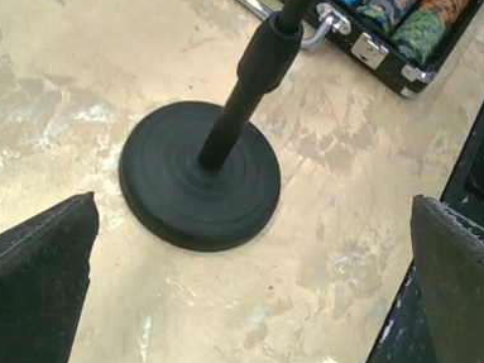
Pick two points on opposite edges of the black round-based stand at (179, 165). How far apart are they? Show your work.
Real size ≈ 10.7 cm
Endpoints: (130, 136), (269, 219)
Size in pixels = √((269 - 130)² + (219 - 136)²) = 162 px
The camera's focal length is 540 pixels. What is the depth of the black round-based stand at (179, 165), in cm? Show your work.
Depth = focal length × real size / size in pixels = 540 × 10.7 / 162 = 35.7 cm
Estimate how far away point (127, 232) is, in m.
0.330
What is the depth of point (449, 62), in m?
0.568
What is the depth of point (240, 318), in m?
0.326
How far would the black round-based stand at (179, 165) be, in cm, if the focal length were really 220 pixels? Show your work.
Depth = focal length × real size / size in pixels = 220 × 10.7 / 162 = 14.5 cm
